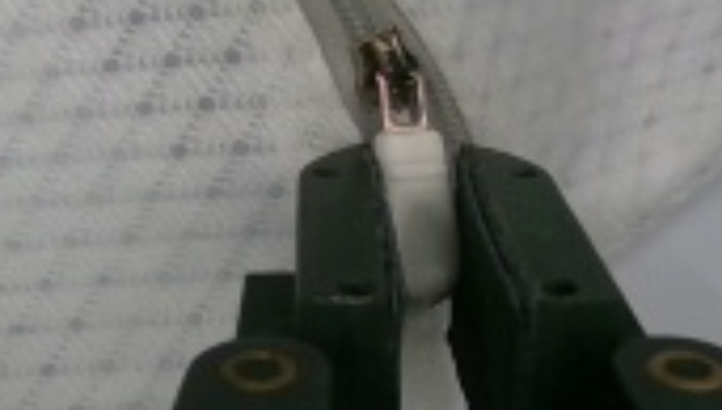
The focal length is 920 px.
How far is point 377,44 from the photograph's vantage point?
0.343 ft

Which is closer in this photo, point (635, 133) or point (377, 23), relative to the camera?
point (377, 23)

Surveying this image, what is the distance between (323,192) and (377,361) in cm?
2.2

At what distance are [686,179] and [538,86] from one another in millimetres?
31

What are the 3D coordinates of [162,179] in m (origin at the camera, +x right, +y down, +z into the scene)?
(-0.029, -0.004, 0.134)

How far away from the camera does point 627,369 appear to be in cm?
7.1

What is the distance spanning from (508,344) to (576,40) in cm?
8.9

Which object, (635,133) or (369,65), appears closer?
(369,65)

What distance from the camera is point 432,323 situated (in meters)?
0.107

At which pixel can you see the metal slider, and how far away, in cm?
(390,82), 10.2 cm

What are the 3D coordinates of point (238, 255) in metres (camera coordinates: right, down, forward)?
(-0.018, 0.007, 0.135)

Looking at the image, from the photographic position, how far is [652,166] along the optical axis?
6.19 inches

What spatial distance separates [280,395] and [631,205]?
0.103m

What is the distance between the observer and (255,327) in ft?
0.265

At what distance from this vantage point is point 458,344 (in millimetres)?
97

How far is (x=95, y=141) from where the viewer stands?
5.23 inches

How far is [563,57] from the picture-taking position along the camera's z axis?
154mm
